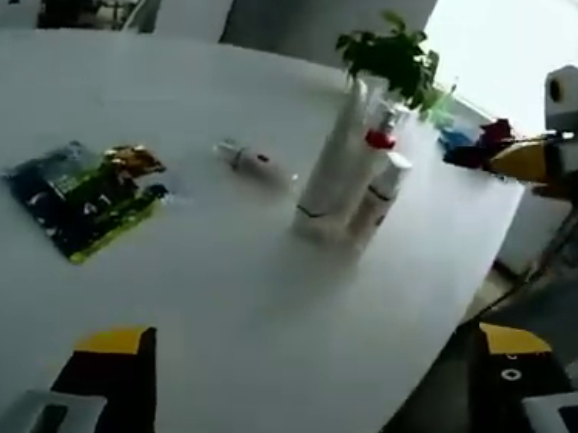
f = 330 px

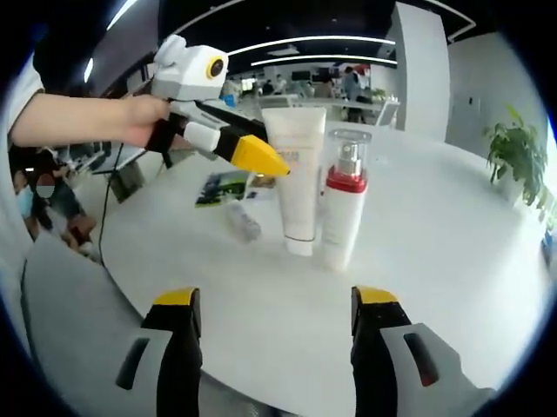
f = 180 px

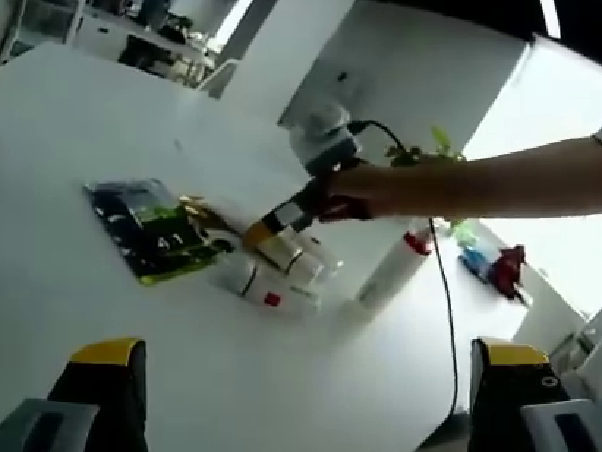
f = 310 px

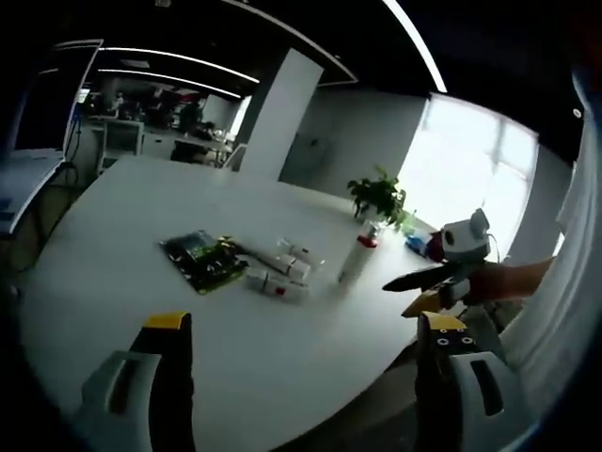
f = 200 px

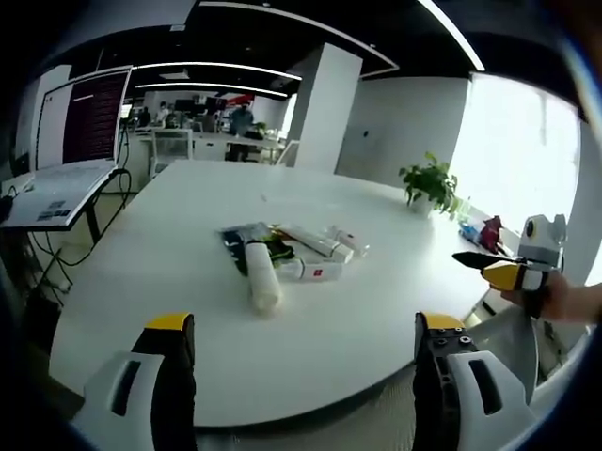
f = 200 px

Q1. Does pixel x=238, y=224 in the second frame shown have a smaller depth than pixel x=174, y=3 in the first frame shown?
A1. Yes

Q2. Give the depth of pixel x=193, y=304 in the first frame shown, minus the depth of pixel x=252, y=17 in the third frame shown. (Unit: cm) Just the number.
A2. -228.9

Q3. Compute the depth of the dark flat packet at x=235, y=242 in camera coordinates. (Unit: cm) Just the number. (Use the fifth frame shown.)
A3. 39.8

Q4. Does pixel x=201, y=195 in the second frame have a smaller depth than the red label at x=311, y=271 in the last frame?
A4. No

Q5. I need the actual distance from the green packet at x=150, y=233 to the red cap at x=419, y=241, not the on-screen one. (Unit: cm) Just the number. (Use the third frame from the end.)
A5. 32.5

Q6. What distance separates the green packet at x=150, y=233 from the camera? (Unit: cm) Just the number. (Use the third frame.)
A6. 31.4

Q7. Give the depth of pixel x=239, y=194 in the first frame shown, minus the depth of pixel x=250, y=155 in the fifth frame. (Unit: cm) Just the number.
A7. -319.9

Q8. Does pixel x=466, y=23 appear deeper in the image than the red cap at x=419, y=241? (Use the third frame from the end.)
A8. Yes

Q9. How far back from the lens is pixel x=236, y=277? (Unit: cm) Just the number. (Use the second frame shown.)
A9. 23.1

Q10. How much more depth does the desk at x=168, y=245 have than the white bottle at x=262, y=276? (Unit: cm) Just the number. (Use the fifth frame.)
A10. 4.9

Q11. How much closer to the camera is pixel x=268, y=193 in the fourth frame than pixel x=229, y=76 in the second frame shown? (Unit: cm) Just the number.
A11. 346.1

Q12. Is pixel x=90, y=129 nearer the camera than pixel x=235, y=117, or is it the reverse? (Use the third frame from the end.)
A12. pixel x=90, y=129

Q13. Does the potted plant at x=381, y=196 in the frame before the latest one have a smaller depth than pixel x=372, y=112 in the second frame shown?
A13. Yes

